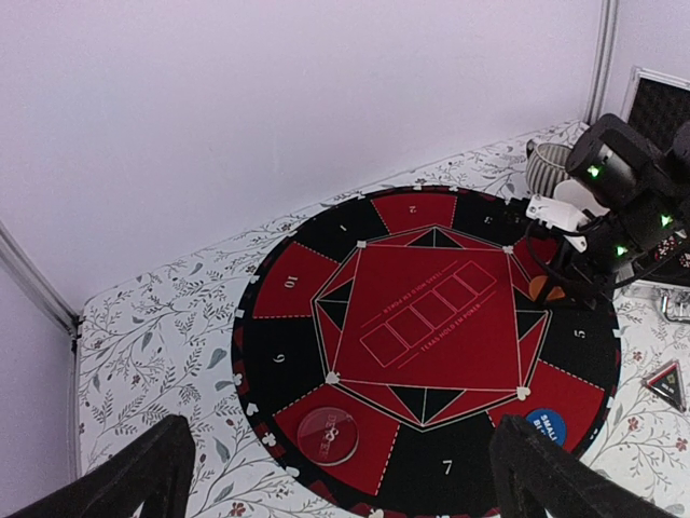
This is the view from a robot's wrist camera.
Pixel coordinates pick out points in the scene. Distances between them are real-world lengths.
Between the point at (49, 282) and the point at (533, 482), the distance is 64.6cm.
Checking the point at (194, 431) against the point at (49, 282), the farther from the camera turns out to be the point at (49, 282).
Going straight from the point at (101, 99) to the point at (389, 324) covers 44.5cm.
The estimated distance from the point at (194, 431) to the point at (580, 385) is 42.2cm.
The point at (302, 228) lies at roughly 55.4cm from the camera.
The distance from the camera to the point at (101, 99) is 35.8cm.
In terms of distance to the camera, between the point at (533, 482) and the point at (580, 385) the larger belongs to the point at (580, 385).
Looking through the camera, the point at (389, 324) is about 41.7cm away.
